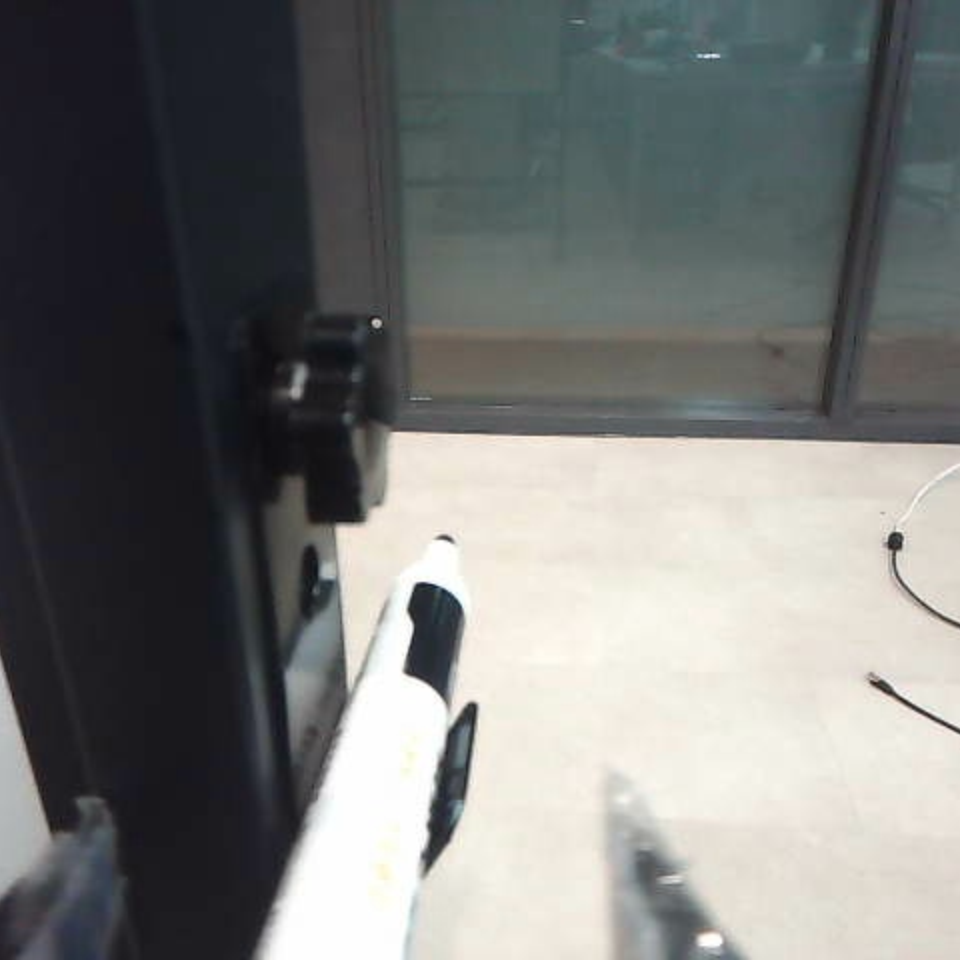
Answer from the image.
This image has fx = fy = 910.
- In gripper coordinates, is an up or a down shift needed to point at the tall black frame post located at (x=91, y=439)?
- Shift up.
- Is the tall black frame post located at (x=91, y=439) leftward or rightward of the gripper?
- From what I can see, left.
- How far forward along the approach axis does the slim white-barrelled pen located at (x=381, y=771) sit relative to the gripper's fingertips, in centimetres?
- Estimated 1.3 cm.
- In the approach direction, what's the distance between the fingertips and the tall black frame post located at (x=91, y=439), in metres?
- It's 0.008 m.
